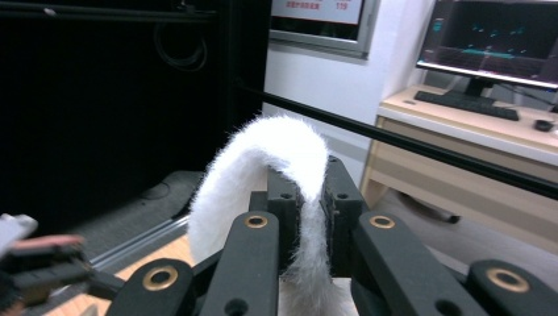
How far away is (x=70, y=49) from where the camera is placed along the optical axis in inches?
43.74

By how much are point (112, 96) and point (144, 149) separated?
340 mm

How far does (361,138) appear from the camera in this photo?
1.429m

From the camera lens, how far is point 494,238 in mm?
1620

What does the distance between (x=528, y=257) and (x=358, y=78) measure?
1.325m

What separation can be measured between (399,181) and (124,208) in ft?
4.931

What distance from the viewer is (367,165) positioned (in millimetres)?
1459

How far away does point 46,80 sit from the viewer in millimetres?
1092

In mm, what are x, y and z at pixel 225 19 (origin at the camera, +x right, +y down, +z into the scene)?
(-226, -593, 1219)

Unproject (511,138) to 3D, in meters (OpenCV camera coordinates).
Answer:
(0.854, -0.069, 1.041)

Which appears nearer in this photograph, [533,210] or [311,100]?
[533,210]

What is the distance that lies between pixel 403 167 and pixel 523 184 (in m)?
0.567

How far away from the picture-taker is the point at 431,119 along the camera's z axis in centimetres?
118.7

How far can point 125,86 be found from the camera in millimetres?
1334

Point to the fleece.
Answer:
(263, 173)

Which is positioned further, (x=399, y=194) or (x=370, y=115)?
(x=399, y=194)

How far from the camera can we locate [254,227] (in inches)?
2.66

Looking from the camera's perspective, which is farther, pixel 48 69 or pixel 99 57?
pixel 99 57
